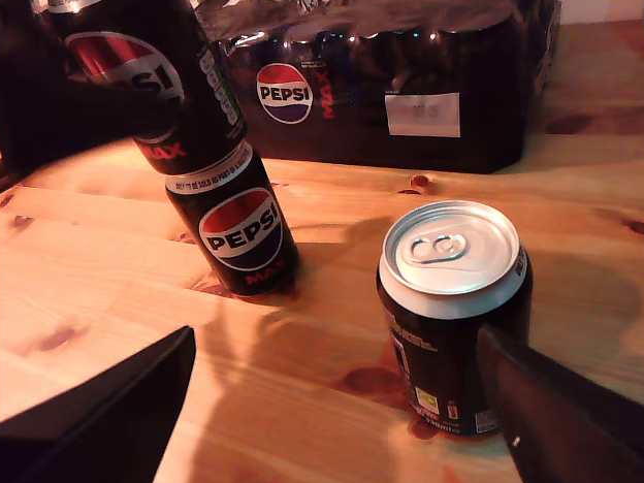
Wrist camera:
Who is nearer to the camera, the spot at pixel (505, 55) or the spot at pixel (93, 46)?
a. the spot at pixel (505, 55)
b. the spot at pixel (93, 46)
b
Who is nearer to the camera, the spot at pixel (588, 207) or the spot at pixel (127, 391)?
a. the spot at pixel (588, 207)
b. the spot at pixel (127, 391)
b
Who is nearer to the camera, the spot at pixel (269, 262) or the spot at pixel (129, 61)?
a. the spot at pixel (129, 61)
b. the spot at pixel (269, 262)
a
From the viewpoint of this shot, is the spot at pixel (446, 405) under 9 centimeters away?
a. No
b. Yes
a
